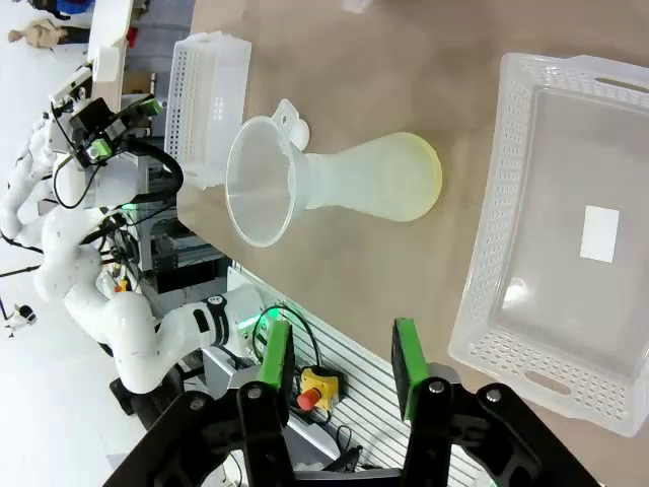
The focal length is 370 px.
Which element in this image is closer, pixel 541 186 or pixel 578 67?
pixel 578 67

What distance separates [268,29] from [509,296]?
0.556m

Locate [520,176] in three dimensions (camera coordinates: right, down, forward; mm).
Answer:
(189, -71, 323)

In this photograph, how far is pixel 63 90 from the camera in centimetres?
40.1

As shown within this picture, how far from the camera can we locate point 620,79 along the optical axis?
19.3cm

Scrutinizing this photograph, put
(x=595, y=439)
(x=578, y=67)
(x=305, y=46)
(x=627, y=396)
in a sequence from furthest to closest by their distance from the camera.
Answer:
(x=305, y=46), (x=595, y=439), (x=627, y=396), (x=578, y=67)

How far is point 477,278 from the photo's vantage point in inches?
12.53

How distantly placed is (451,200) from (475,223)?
3.8 centimetres

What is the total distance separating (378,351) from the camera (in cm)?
50.9

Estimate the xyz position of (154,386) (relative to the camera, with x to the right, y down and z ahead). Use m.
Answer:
(-0.405, 0.322, 0.751)

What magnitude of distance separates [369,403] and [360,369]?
0.259 ft

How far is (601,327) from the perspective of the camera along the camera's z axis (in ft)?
0.952

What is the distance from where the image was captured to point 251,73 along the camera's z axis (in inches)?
23.67

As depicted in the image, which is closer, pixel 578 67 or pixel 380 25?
pixel 578 67

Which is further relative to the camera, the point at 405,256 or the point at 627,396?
the point at 405,256

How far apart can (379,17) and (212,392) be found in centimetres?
116.8

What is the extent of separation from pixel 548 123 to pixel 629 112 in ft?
0.289

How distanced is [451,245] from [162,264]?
67.49 inches

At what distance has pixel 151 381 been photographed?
737 mm

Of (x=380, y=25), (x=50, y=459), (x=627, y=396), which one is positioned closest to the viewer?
(x=627, y=396)

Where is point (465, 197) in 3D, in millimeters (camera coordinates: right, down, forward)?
(151, -55, 381)

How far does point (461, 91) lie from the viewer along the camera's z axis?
359mm

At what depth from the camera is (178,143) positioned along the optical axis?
75.2 centimetres
